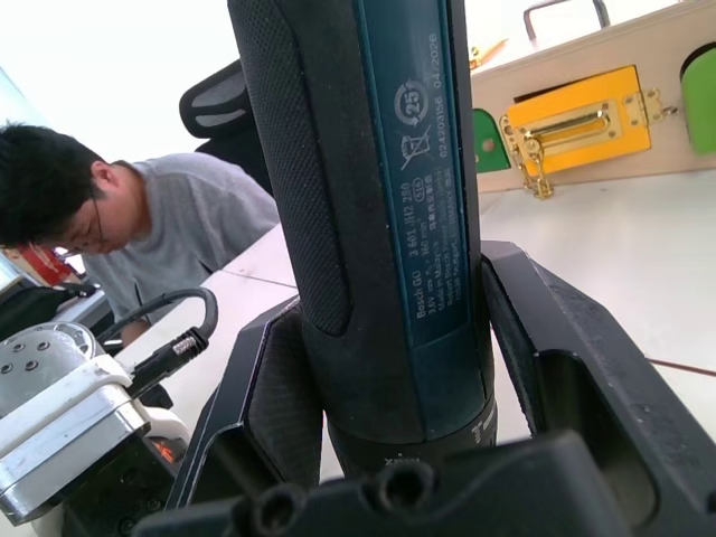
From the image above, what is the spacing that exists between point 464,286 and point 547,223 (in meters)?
0.32

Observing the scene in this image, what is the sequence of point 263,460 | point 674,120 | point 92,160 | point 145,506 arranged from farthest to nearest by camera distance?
point 92,160 > point 674,120 > point 145,506 > point 263,460

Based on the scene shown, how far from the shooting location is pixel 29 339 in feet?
0.64

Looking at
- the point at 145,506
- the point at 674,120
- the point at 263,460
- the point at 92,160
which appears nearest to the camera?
the point at 263,460

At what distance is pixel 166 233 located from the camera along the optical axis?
905 mm

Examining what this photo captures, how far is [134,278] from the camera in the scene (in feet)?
3.11

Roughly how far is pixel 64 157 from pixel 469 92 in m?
0.92

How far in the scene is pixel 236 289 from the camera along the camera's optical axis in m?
0.55

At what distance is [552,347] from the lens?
0.06 metres

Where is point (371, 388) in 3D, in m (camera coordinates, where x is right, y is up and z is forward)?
(0.002, -0.021, 0.074)

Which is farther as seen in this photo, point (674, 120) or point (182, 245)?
point (182, 245)

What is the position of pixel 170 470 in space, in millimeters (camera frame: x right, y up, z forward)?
(-63, -67, 143)

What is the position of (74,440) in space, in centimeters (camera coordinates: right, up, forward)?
(-8.2, -4.9, 12.2)

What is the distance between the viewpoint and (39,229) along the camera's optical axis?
2.522 feet

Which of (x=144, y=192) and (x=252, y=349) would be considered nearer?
(x=252, y=349)

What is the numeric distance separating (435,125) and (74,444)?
130mm

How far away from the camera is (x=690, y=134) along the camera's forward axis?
0.30 metres

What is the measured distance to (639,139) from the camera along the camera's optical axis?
1.071 feet

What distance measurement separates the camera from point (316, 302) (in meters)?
0.07

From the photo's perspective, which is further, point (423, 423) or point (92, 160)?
point (92, 160)

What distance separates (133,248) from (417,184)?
99.0 centimetres

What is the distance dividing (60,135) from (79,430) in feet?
2.84

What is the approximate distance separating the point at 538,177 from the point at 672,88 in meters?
0.11
